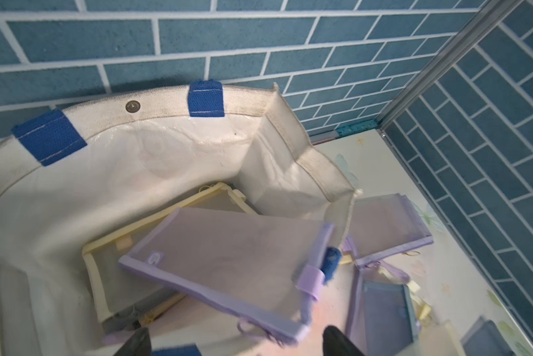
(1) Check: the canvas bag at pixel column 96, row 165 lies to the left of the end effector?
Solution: Yes.
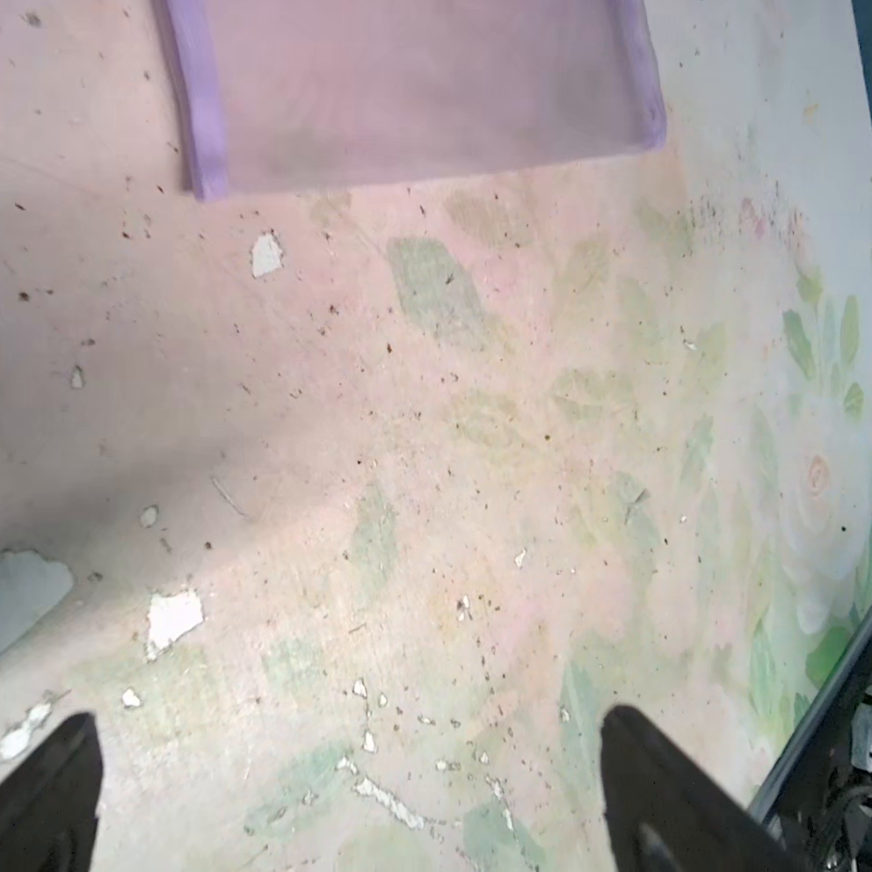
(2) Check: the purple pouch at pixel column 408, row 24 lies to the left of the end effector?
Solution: No.
